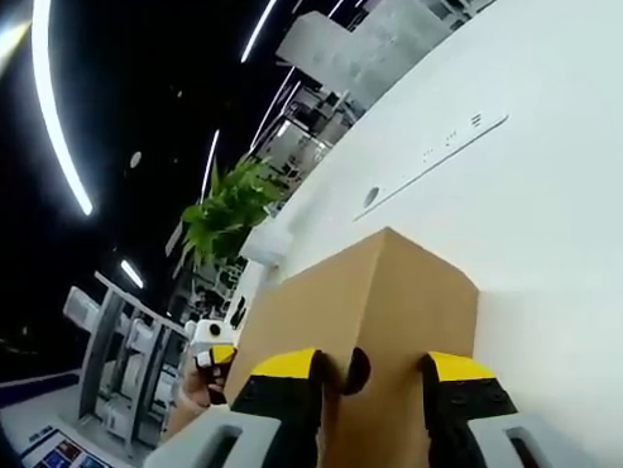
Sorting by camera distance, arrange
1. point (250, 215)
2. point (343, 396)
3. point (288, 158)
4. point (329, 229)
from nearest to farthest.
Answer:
1. point (343, 396)
2. point (329, 229)
3. point (250, 215)
4. point (288, 158)

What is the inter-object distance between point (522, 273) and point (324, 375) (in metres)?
0.139

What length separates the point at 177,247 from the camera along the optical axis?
5.357 meters

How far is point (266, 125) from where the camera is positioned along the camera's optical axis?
18.128 ft

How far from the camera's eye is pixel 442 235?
226 millimetres

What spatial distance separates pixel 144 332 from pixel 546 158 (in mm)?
2647

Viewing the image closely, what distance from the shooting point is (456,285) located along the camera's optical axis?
0.146 metres

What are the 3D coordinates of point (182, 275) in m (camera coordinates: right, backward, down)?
(-2.840, -5.268, 0.867)

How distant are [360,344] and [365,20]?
40.78 inches

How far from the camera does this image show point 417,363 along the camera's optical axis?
4.18 inches

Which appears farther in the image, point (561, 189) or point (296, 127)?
point (296, 127)

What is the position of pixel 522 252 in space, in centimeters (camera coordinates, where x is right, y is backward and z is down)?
(14.1, -13.8, 1.3)

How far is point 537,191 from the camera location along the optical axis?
0.142 metres

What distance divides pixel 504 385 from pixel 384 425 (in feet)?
0.269

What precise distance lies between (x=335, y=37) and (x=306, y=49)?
635 mm

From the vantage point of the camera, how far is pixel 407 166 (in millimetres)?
369

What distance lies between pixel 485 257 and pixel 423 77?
21.93 inches

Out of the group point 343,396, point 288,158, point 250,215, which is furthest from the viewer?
point 288,158

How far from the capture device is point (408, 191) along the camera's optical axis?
1.072ft

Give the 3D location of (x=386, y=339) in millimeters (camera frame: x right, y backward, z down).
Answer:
(31, -107, 47)

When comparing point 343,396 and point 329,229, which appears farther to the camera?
point 329,229

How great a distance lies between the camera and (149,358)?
6.097ft

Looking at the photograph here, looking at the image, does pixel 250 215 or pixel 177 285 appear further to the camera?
pixel 177 285
